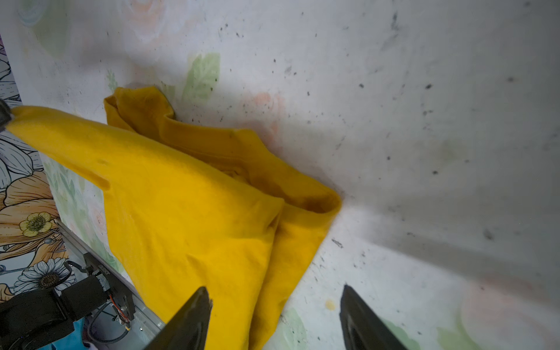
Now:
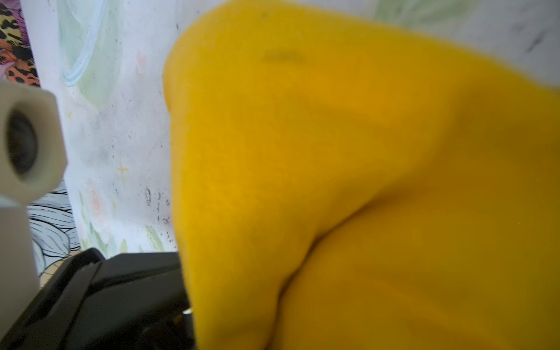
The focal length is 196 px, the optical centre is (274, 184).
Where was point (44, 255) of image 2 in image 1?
[9, 170]
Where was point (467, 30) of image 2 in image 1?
[209, 106]
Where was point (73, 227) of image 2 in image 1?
[35, 150]
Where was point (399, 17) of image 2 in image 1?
[193, 90]
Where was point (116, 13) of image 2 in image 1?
out of view
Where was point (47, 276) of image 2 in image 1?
[12, 189]
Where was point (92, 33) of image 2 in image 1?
out of view
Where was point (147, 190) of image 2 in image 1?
hidden
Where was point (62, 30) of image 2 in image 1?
out of view
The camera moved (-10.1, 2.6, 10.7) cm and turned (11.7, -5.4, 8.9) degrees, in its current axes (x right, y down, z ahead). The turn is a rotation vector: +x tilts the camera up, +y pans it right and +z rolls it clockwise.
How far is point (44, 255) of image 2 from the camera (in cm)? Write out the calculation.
Match in image 1: (9, 170)
Lens distortion: small, but non-square pixels can throw off triangulation
Estimated depth ≈ 41.5 cm
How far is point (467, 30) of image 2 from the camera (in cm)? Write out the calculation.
Match in image 1: (209, 106)
Lens distortion: small, but non-square pixels can throw off triangulation
Estimated depth ≈ 6.0 cm
